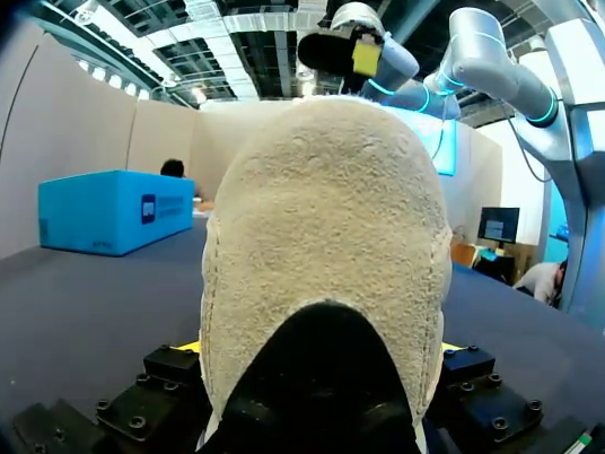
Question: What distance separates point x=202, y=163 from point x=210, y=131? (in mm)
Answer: I get 359 mm.

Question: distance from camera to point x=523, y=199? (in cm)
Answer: It's 198.9 cm away.

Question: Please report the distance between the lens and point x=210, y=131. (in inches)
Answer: Somewhere near 91.5 in.

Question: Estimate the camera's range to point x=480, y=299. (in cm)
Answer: I'd say 23.1 cm.

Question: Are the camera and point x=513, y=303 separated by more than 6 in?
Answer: Yes

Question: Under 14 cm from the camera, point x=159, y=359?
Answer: Yes

